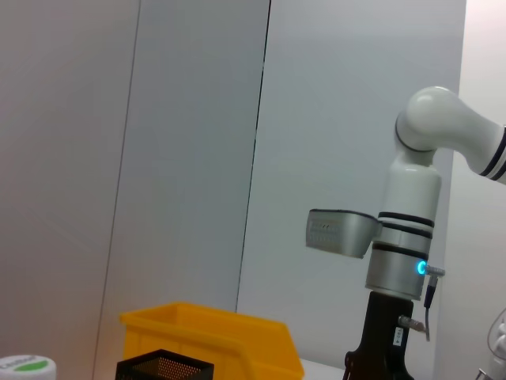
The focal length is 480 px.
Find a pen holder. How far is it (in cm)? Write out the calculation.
Pixel: (163, 366)
Edge pixels: (117, 364), (213, 364)
Size in pixels = 213 - 117 = 96 px
True size: about 9.7 cm
Depth = focal length * true size / size in pixels = 480 * 9.7 / 96 = 48.5 cm
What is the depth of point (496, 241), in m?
2.285
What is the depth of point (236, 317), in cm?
69.9
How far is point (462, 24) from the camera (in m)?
0.912
